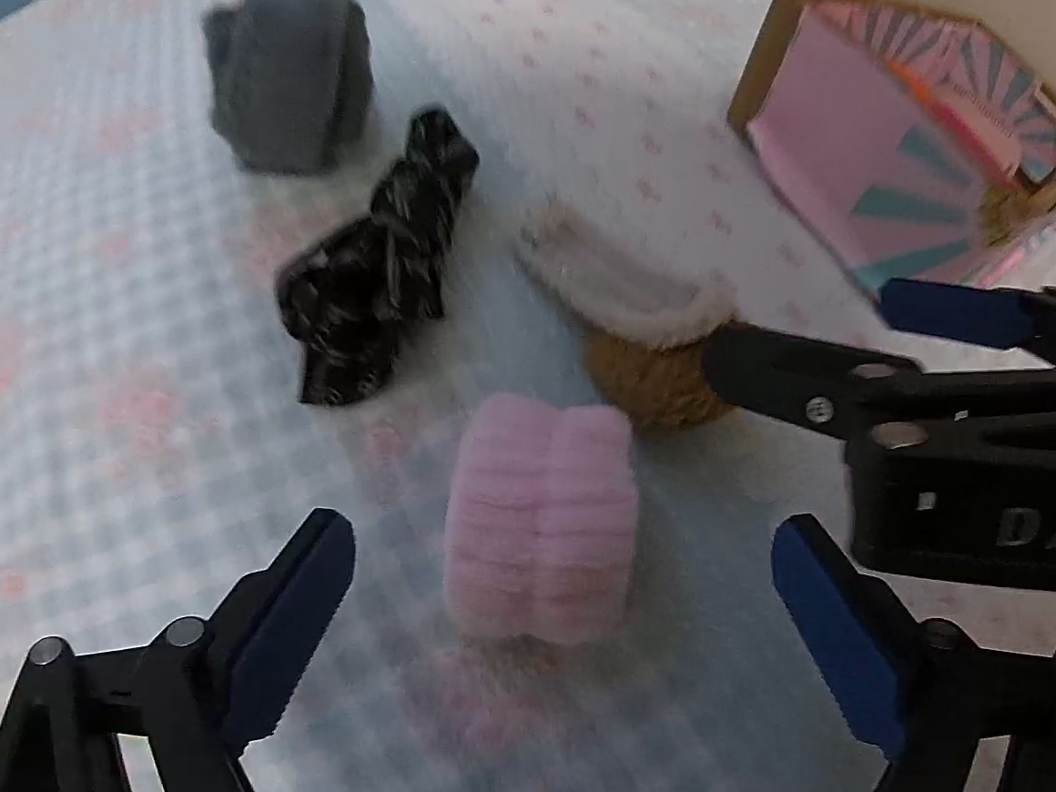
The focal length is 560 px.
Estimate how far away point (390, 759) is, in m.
0.114
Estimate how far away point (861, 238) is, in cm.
25.1
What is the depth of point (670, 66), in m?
0.308
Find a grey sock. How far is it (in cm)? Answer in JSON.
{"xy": [289, 52], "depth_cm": 16.2}
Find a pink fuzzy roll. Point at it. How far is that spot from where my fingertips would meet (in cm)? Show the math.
Where the fingertips would meet: pixel (562, 530), depth ≈ 13.1 cm
Pink fuzzy roll: pixel (543, 492), depth ≈ 13.0 cm
Ahead = object depth - fingertip depth = 13.0 - 13.1 = -0.1 cm
Right of the fingertips ≈ -0.5 cm
Down from the fingertips ≈ -1.0 cm
Total distance = sqrt(ahead^2 + right^2 + down^2) = sqrt((-0.1)^2 + (-0.5)^2 + (-1.0)^2) = 1.1 cm
